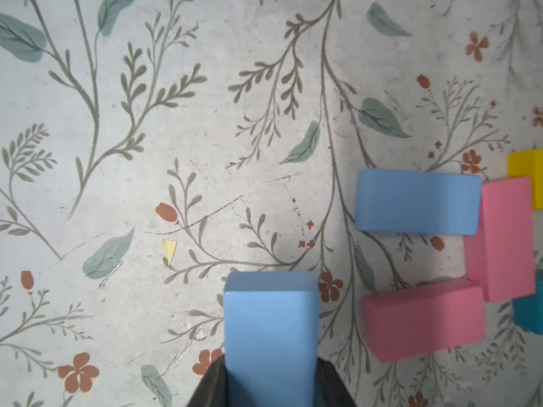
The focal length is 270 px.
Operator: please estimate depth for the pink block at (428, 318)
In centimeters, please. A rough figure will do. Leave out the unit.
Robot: 14
